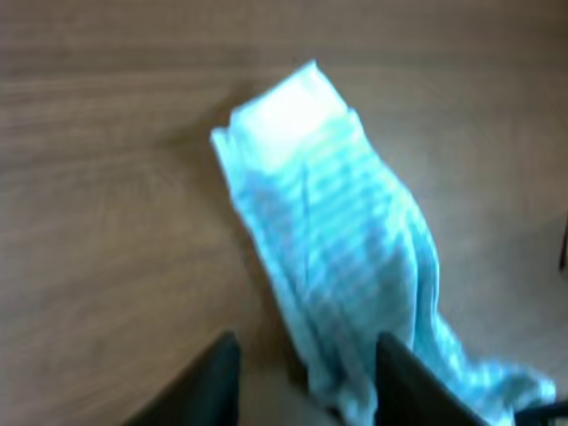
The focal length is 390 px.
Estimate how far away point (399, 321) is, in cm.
22.8
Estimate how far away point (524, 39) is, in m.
0.37
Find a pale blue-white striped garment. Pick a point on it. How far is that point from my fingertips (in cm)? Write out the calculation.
Where the fingertips would meet: pixel (307, 350), depth ≈ 9.5 cm
Pale blue-white striped garment: pixel (329, 212), depth ≈ 22.5 cm
Forward = object depth - fingertip depth = 22.5 - 9.5 = 13.0 cm
Right of the fingertips ≈ 1.2 cm
Down from the fingertips ≈ -3.5 cm
Straight-line distance = √(forward² + right² + down²) = √(13.0² + 1.2² + (-3.5)²) = 13.5 cm
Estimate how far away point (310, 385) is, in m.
0.22
